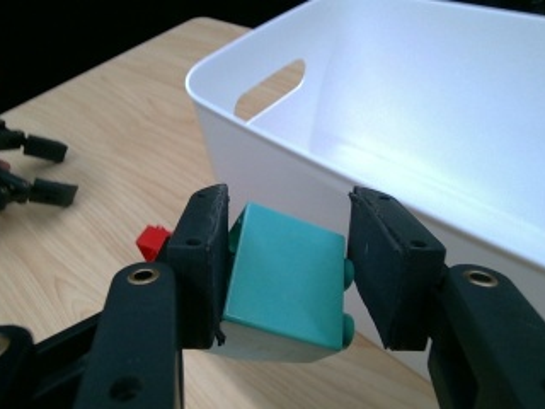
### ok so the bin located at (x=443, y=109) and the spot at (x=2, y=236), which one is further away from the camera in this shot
The spot at (x=2, y=236)

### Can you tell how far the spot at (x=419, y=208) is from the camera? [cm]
Approximately 13.2 centimeters

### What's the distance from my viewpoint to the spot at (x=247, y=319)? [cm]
Approximately 8.1 centimeters

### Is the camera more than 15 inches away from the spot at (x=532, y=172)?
No

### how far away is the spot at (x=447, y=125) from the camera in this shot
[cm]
Approximately 30.0 centimeters

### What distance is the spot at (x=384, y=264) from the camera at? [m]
Approximately 0.082 meters

